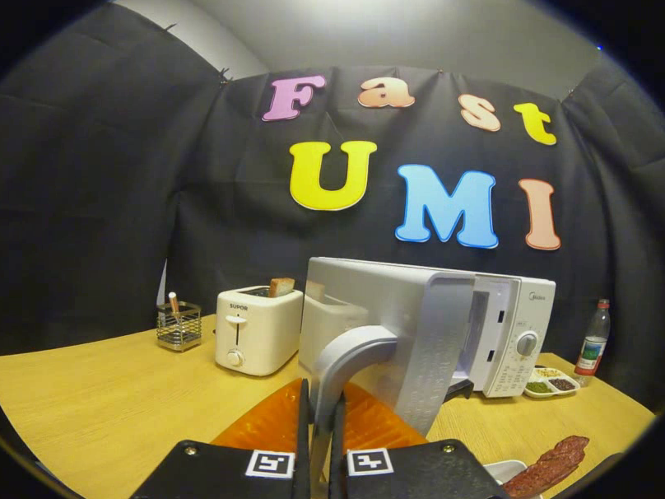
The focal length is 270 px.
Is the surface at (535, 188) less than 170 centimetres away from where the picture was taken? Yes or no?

Yes.

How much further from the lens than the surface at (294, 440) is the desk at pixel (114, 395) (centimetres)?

15.5 centimetres.

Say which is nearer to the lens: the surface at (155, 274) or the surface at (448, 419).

The surface at (448, 419).

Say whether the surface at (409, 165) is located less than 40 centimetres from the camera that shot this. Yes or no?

No.

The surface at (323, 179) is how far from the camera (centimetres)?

87.8 centimetres.

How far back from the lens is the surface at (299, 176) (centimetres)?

89.3 centimetres.

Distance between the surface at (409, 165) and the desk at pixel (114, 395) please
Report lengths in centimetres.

99.8 centimetres.

